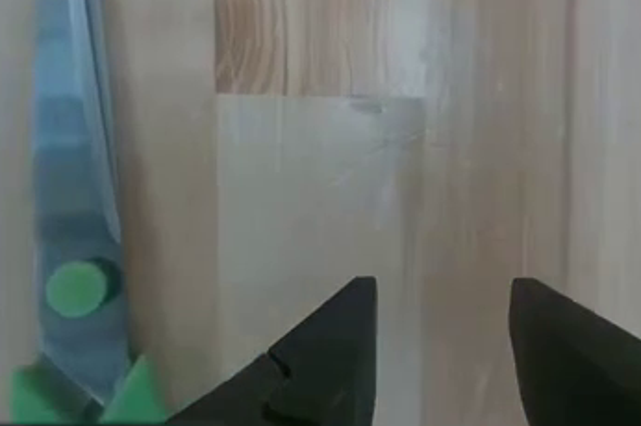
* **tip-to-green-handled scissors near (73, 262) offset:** 6.9 centimeters left, 0.6 centimeters up, 0.4 centimeters forward
